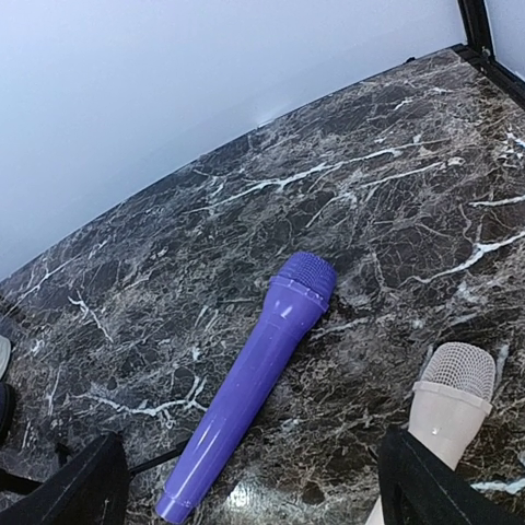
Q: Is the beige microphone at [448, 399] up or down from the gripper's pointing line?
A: Down.
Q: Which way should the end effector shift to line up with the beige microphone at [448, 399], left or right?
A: Right.
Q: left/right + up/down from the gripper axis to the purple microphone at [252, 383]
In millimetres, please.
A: 1mm left; 100mm down.
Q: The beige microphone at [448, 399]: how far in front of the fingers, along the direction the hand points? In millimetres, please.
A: 61mm.
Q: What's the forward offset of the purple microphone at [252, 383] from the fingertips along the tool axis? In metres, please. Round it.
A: 0.13m.
